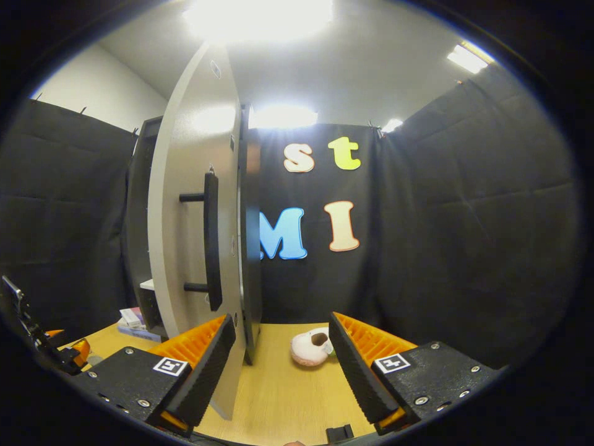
**distance camera the spot at 341,226
(Unit: centimetres)**
96.6

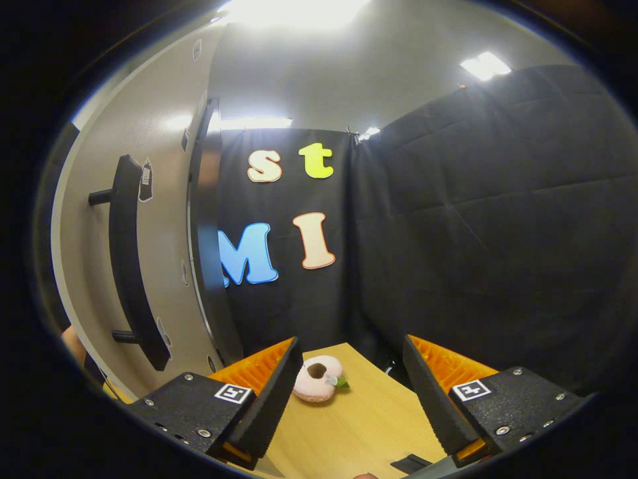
**distance camera the spot at 299,152
(Unit: centimetres)**
102.5

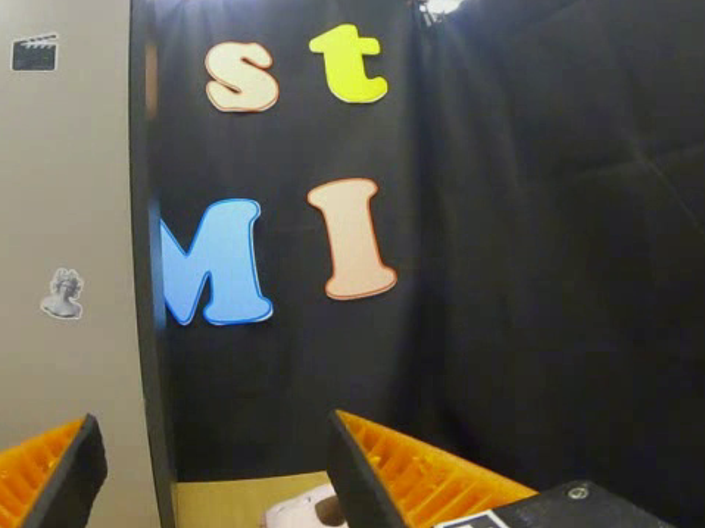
**distance camera the spot at 429,30
(Unit: centimetres)**
108.7

